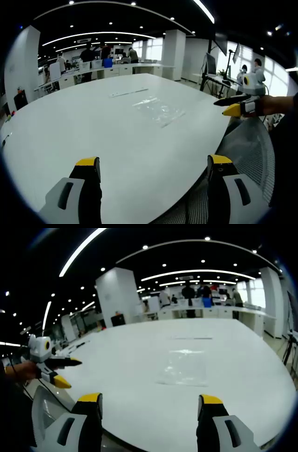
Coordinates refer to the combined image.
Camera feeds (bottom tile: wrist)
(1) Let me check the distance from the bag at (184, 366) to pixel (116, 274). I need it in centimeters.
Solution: 294.8 cm.
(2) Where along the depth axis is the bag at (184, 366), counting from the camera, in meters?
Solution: 0.350 m.
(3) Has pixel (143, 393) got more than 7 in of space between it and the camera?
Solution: Yes.
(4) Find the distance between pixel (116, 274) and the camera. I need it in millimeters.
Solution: 2103 mm.
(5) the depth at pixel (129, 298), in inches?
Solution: 107.0 in.
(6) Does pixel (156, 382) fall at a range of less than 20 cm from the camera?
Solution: No.
